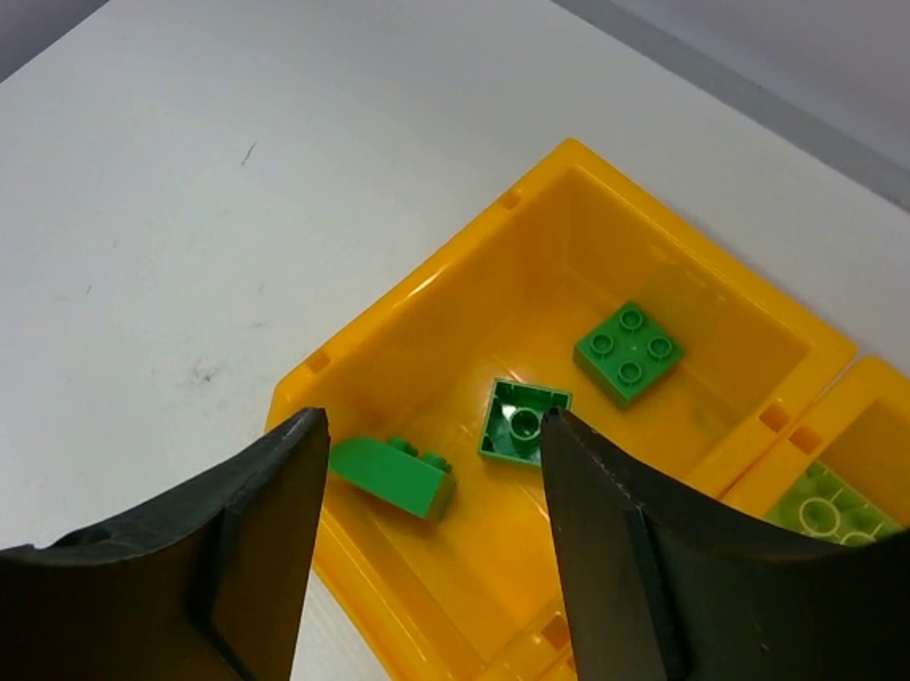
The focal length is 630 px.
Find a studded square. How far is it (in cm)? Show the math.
Pixel: (629, 350)
Edges: (598, 382), (656, 324)
Apparent span = sqrt((656 - 598)^2 + (382 - 324)^2) = 82 px
Actual span ≈ 3.4 cm
Distance = focal length * actual span / apparent span = 630 * 3.4 / 82 = 26.1 cm
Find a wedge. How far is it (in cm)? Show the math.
Pixel: (389, 475)
Edges: (339, 442), (450, 498)
Apparent span = sqrt((450 - 339)^2 + (498 - 442)^2) = 124 px
Actual span ≈ 4.9 cm
Distance = focal length * actual span / apparent span = 630 * 4.9 / 124 = 24.9 cm
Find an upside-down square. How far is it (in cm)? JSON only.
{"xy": [523, 422], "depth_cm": 25.2}
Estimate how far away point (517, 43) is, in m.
0.355
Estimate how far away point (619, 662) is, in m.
0.086
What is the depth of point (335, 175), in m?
0.341
